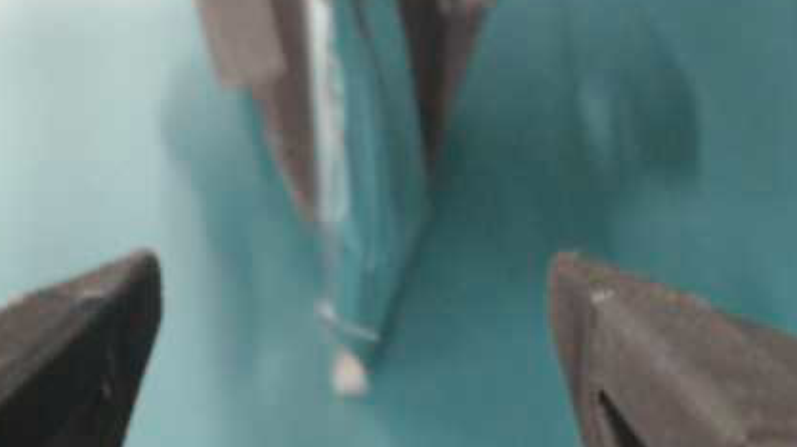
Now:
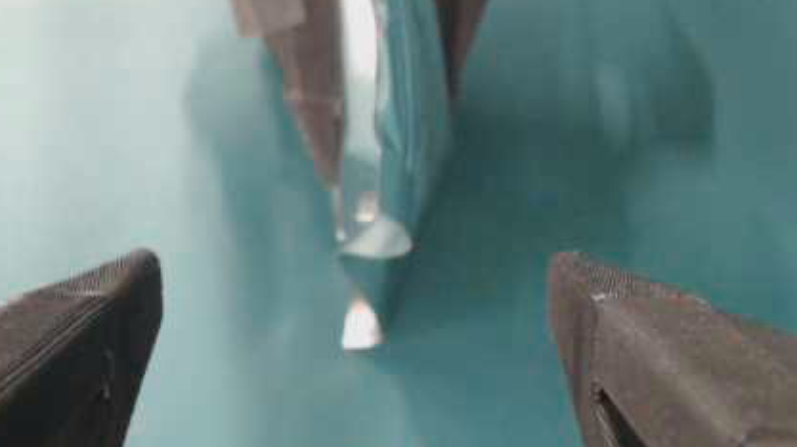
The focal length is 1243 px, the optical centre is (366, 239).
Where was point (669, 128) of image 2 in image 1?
[658, 154]
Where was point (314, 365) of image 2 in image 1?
[299, 403]
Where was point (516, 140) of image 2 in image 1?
[503, 167]
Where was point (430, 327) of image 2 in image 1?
[418, 362]
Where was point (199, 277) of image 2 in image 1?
[181, 314]
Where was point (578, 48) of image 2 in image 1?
[564, 72]
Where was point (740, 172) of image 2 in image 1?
[730, 198]
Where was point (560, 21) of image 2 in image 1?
[546, 44]
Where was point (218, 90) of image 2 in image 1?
[198, 119]
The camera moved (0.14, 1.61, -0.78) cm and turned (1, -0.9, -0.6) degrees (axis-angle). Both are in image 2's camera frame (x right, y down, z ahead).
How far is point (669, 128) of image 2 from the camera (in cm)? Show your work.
In image 1: (658, 154)
Lens distortion: small
With the camera's turn undone = (658, 154) rotated by (-1, 0.9, 0.6) degrees = (679, 179)
Parallax in y = 179 - 128 = 51 px
Pixels from centre = 179 - 239 = -60 px
Depth = (focal length * move down - pixels from centre * move ahead) / parallax = (1243 * 1.61 - (-60) * (-0.78)) / 51 = (2001.23 - 46.8) / 51 = 1954.43 / 51 = 38.3 cm
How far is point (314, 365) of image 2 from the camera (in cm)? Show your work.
In image 1: (299, 403)
Lens distortion: small
With the camera's turn undone = (299, 403) rotated by (-1, 0.9, 0.6) degrees = (317, 424)
Parallax in y = 424 - 365 = 59 px
Pixels from centre = 424 - 239 = 185 px
Depth = (focal length * move down - pixels from centre * move ahead) / parallax = (1243 * 1.61 - 185 * (-0.78)) / 59 = (2001.23 - (-144.3)) / 59 = 2145.53 / 59 = 36.4 cm
